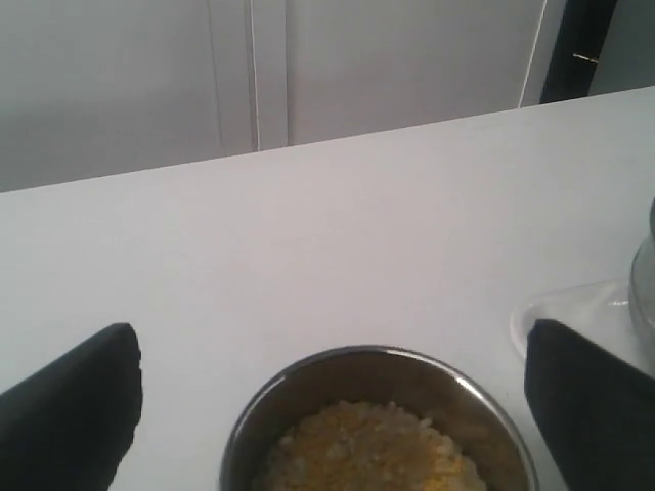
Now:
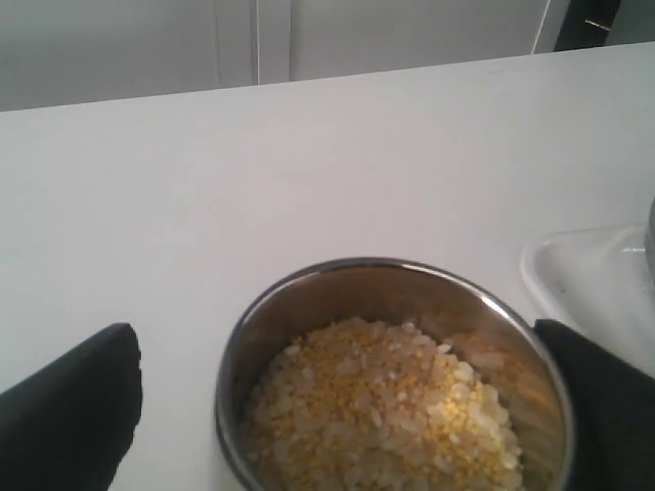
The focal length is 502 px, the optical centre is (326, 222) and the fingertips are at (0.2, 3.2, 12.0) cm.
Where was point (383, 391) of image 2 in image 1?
[370, 473]
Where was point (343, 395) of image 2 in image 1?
[333, 481]
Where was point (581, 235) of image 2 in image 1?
[569, 294]
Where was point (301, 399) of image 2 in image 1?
[295, 489]
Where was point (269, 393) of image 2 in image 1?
[266, 485]
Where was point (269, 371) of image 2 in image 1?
[266, 464]
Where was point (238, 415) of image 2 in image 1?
out of view
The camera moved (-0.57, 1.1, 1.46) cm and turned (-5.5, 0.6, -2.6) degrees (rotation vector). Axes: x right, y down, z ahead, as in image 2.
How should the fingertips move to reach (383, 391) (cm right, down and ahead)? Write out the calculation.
Match in image 1: (370, 473)
Lens distortion: small
Corrected for the turn = (370, 473) rotated by (5.5, -0.6, 2.6) degrees = (353, 417)
Shift in x = 353 - 383 = -30 px
Pixels from centre = 353 - 326 = 27 px
Depth = (focal length * move right - pixels from centre * move ahead) / shift = (502 * (-0.57) - 27 * 1.46) / (-30) = (-286.14 - 39.42) / (-30) = -325.56 / (-30) = 10.9 cm
Right of the camera = (x - centre x) * depth / focal length = (383 - 326) * 10.9 / 502 = 1.2 cm
Down from the camera = (y - centre y) * depth / focal length = (391 - 222) * 10.9 / 502 = 3.7 cm
From the fingertips = (right, down, depth) - fingertips = (1.2, 3.7, 10.9) - (0.2, 3.2, 12.0) = (1.0, 0.5, -1.1) cm
Would the fingertips close on that exact spot? yes
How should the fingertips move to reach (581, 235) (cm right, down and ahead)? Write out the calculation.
Match in image 1: (569, 294)
Lens distortion: small
Corrected for the turn = (569, 294) rotated by (5.5, -0.6, 2.6) degrees = (558, 256)
Shift in x = 558 - 581 = -23 px
Pixels from centre = 558 - 326 = 232 px
Depth = (focal length * move right - pixels from centre * move ahead) / shift = (502 * (-0.57) - 232 * 1.46) / (-23) = (-286.14 - 338.72) / (-23) = -624.86 / (-23) = 27.2 cm
Right of the camera = (x - centre x) * depth / focal length = (581 - 326) * 27.2 / 502 = 13.8 cm
Down from the camera = (y - centre y) * depth / focal length = (235 - 222) * 27.2 / 502 = 0.7 cm
From the fingertips = (right, down, depth) - fingertips = (13.8, 0.7, 27.2) - (0.2, 3.2, 12.0) = (13.6, -2.5, 15.2) cm
Would the fingertips close on that exact spot? no
